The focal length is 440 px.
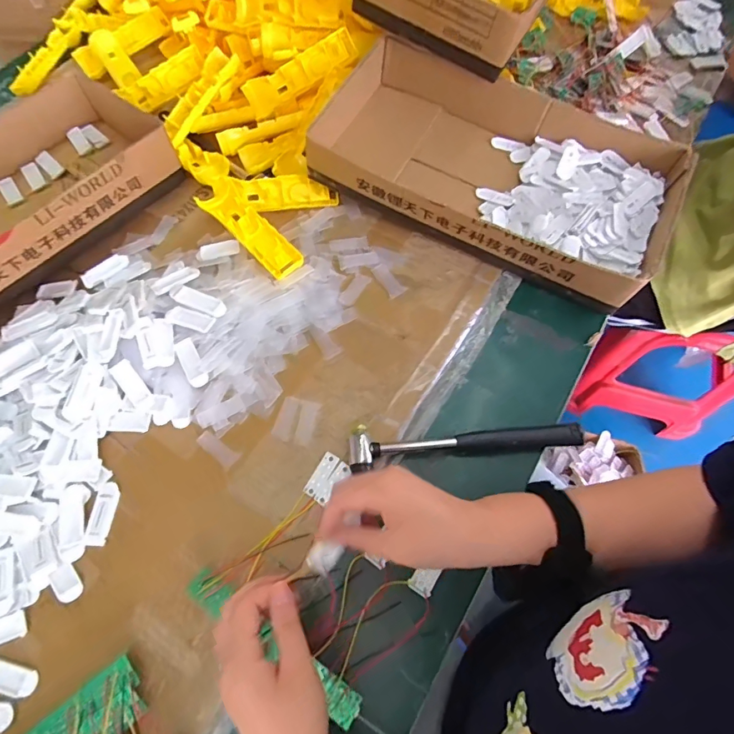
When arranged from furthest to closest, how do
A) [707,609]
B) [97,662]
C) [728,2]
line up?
[728,2] → [97,662] → [707,609]

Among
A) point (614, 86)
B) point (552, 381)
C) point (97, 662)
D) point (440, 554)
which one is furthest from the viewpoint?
point (614, 86)

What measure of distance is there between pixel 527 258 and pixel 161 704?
1.812 ft

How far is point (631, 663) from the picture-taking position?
0.715 feet

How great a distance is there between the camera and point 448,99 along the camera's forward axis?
602 mm

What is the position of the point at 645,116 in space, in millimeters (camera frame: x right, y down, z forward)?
(412, -371, 646)

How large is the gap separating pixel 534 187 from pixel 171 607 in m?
0.617

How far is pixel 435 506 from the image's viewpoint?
32.6 centimetres

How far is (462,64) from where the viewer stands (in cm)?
55.6

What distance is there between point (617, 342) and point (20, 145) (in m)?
1.189

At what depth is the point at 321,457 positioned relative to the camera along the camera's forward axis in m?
0.453

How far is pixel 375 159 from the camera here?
2.014 feet

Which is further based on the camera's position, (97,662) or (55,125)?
(55,125)

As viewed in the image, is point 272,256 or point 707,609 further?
point 272,256

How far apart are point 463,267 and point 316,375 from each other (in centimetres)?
22.7

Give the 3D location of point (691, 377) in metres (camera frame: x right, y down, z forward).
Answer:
(0.847, 0.028, 1.139)

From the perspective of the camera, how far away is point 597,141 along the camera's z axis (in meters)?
0.578

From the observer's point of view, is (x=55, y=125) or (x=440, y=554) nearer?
(x=440, y=554)

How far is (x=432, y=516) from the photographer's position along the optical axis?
0.324m

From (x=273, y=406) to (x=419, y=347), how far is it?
0.177 meters

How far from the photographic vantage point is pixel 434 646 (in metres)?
0.383

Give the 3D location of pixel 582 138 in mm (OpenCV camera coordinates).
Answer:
(289, -306, 585)

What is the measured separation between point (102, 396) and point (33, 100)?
0.478 metres
